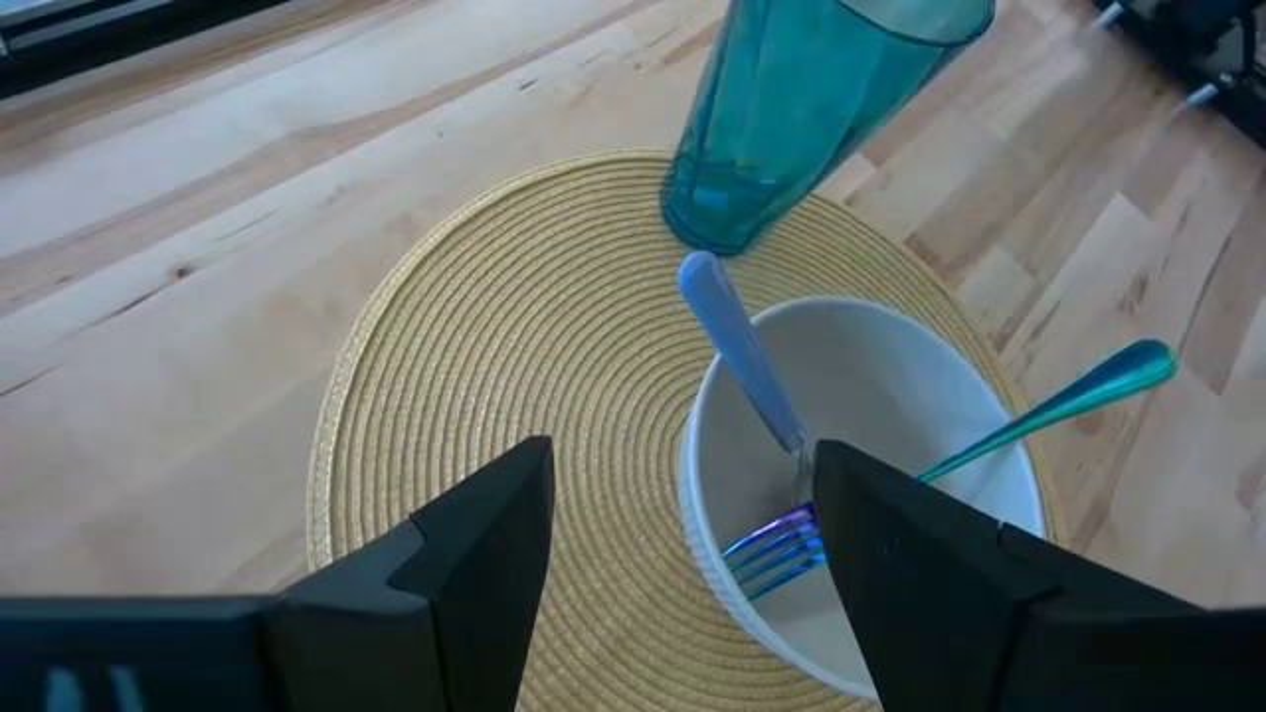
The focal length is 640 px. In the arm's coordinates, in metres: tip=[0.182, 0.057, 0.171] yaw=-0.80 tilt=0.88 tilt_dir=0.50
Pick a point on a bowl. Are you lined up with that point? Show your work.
Bowl: at (950, 404)
Where the gripper would land if it went straight down: (518, 610)
Error right in the image ≈ 0.190 m
Error up in the image ≈ 0.093 m
Image right, in the arm's axes = (cos(yaw), sin(yaw)) = (cos(-0.80), sin(-0.80)) = (0.697, -0.717)
Image up, in the arm's axes = (-sin(yaw), cos(yaw)) = (0.717, 0.697)
Move = error right × image right + error up × image up = 0.190 × (0.697, -0.717) + 0.093 × (0.717, 0.697) = (0.199, -0.071) m
Target = tip + move = (0.182, 0.057) + (0.199, -0.071) = (0.381, -0.014) m
Length of the move = √(0.199² + (-0.071)²) = 0.211 m
Lined up (within 0.02 m)? 0.211 ≥ 0.02, so no
